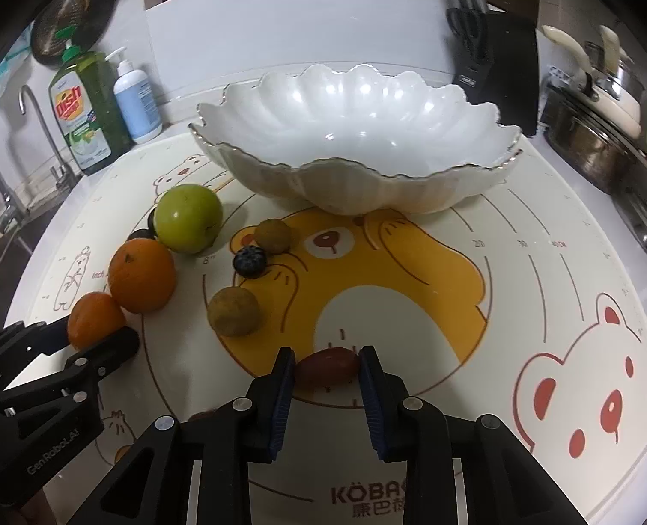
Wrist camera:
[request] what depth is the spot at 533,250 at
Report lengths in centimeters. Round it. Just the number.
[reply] 17
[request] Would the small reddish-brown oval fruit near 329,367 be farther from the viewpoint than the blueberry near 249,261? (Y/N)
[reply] N.
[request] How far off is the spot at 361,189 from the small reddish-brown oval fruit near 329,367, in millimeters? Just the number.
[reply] 84
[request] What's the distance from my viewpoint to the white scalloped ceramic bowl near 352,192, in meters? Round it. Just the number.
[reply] 0.13
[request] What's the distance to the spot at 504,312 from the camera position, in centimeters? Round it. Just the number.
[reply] 14
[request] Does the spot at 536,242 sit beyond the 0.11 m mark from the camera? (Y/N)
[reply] Y.
